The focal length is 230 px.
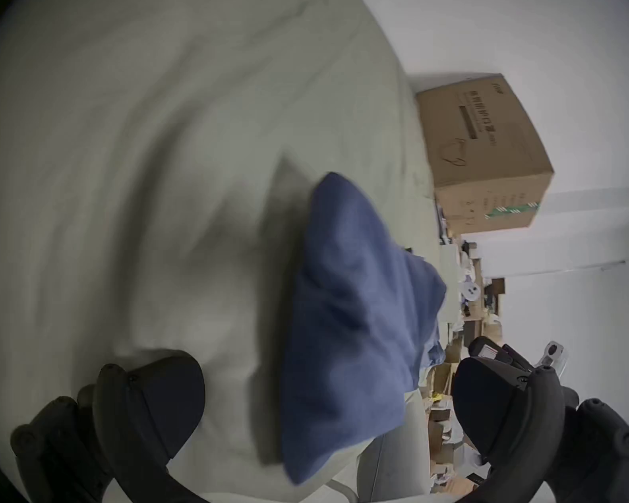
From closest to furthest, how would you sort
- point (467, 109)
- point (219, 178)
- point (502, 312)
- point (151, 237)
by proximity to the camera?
point (151, 237) < point (219, 178) < point (467, 109) < point (502, 312)

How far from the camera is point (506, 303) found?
6.820 feet

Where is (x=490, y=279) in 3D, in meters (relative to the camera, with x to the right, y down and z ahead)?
(2.200, 0.358, 2.240)

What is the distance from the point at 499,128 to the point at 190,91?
1018 millimetres

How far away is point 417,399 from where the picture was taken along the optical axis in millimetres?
402

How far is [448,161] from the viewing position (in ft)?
2.331

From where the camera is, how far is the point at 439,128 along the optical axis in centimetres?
76.0

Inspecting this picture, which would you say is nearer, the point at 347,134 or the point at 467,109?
the point at 347,134

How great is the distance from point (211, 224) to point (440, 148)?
0.935 m

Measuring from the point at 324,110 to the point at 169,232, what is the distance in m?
0.146

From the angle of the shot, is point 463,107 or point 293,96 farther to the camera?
point 463,107

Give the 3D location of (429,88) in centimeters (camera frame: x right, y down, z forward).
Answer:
(55.9, -82.0, 83.5)

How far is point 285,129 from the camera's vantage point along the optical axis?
0.119 metres

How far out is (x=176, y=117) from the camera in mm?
68

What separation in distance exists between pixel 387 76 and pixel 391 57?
1.043 ft

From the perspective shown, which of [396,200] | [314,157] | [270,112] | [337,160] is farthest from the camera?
[396,200]

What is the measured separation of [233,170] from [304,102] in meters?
0.085

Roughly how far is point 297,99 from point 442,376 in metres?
1.505

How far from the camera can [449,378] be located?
3.479ft

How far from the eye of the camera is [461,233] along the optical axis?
1042mm

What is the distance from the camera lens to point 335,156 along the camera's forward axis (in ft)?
0.531

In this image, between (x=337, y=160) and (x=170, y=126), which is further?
(x=337, y=160)

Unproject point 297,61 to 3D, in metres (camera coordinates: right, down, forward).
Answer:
(-0.016, -0.142, 0.130)
